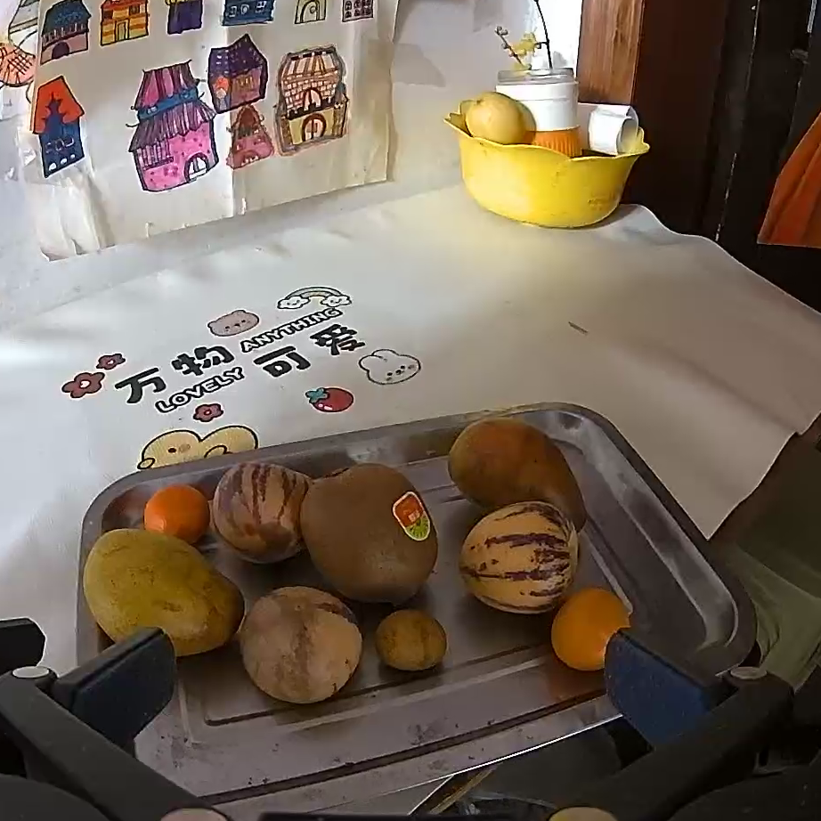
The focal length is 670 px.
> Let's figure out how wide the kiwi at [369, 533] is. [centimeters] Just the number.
5.5
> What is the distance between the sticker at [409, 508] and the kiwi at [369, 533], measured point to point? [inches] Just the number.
0.8
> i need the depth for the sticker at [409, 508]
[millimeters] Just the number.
288
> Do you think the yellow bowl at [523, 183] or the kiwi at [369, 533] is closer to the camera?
kiwi
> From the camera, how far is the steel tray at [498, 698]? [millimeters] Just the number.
267
